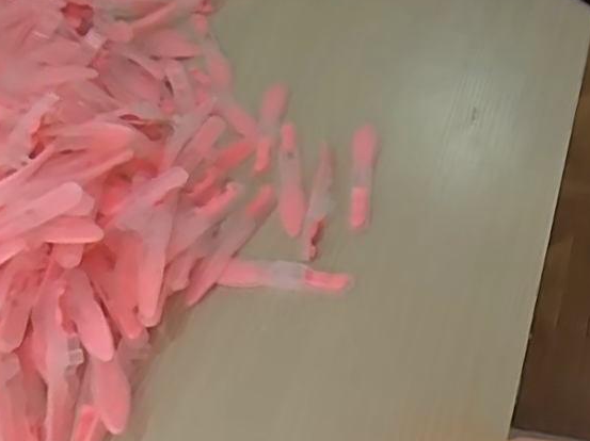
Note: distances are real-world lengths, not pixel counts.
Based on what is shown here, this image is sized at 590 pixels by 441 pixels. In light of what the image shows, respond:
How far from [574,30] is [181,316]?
332mm

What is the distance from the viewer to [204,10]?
20.02 inches

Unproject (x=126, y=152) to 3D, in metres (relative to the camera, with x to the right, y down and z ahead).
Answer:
(-0.082, -0.034, 0.341)

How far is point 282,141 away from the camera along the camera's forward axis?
0.41 meters

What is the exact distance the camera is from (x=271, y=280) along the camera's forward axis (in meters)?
0.36

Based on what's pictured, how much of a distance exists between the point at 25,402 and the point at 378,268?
0.580ft

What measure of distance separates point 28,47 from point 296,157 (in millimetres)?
172

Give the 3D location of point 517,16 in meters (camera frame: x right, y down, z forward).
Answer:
(0.167, -0.153, 0.486)

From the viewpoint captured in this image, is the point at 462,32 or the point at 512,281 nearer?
the point at 512,281

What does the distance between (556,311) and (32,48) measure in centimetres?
94.7

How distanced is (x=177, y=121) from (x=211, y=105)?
0.108 ft

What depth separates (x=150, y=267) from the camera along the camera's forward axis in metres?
0.35

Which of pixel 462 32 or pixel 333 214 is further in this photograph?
pixel 462 32

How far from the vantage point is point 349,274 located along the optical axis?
1.153 feet

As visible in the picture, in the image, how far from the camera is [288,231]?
1.227ft

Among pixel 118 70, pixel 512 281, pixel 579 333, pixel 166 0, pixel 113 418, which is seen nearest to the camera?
pixel 113 418

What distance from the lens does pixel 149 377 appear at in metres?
0.34

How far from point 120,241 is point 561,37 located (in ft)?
1.10

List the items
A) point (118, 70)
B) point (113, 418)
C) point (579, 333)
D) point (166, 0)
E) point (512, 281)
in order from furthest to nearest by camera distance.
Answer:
point (579, 333) > point (166, 0) > point (118, 70) > point (512, 281) > point (113, 418)

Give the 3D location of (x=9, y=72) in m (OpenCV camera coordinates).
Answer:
(-0.154, -0.081, 0.380)

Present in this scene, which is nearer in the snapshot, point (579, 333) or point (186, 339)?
point (186, 339)

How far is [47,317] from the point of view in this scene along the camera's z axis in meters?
0.33

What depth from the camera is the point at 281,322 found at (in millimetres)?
345
